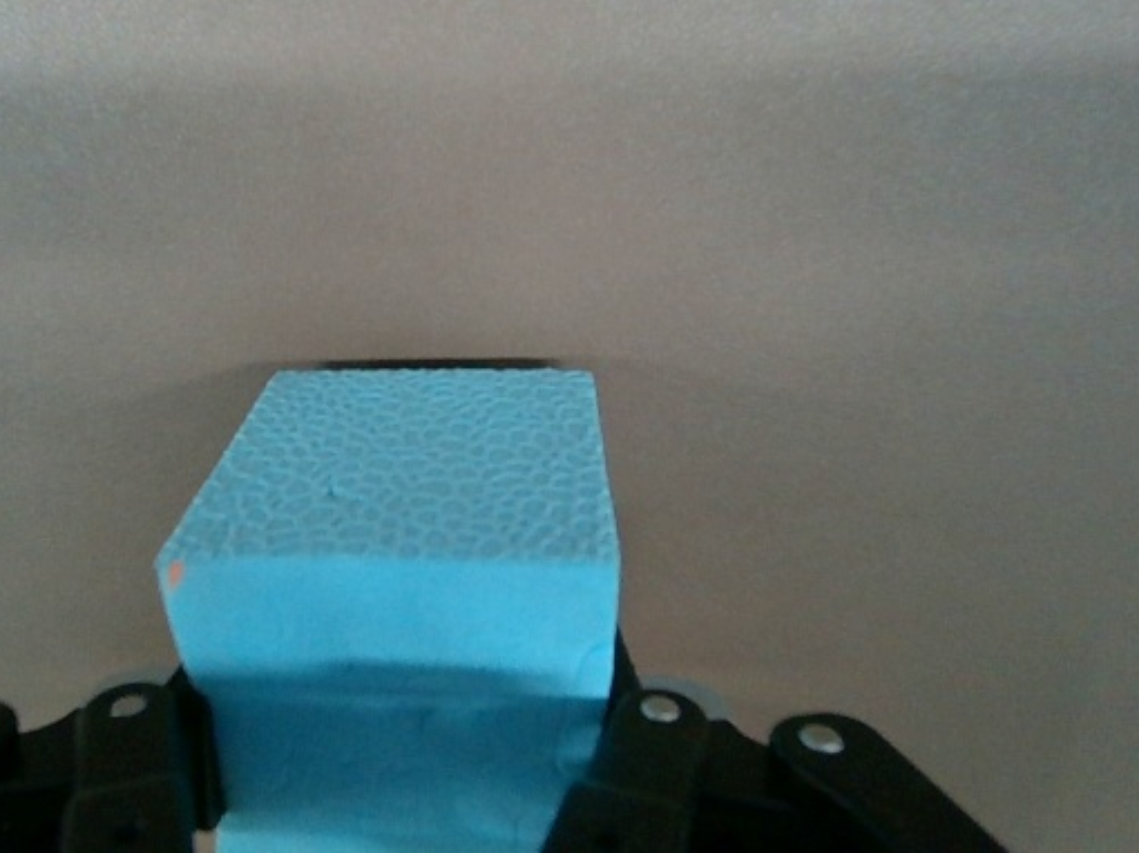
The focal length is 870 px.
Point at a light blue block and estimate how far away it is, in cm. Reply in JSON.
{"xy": [389, 572], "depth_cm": 10.8}
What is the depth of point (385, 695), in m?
0.114
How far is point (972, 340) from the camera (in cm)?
16.4
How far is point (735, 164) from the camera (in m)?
0.155
